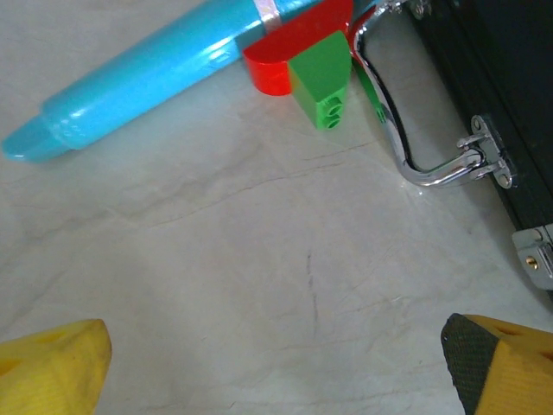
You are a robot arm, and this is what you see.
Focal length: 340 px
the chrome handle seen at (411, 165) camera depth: 7in
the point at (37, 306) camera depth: 8in
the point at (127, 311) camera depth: 7in
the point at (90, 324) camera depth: 3in
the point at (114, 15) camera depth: 9in
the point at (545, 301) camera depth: 6in
